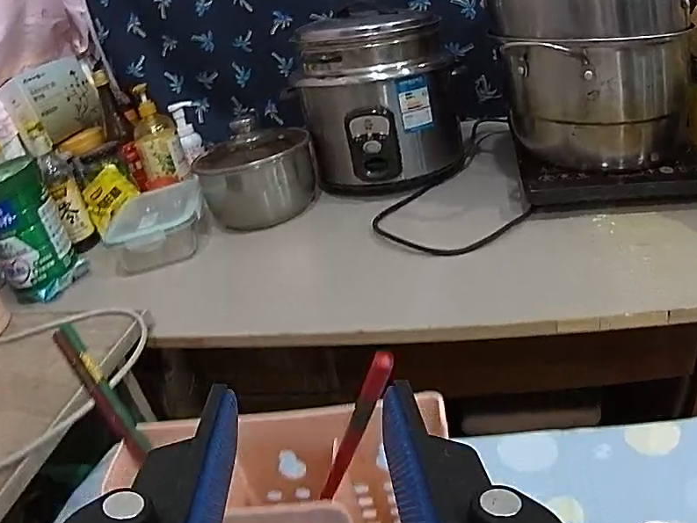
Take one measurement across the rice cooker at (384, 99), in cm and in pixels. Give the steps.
True size ≈ 22.1 cm
Edge pixels: (302, 107), (452, 93)
Size in the image = sqrt((452 - 302)^2 + (107 - 93)^2) = 151 px
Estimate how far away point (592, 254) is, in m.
0.545
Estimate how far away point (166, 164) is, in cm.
96.6
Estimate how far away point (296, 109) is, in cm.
110.0
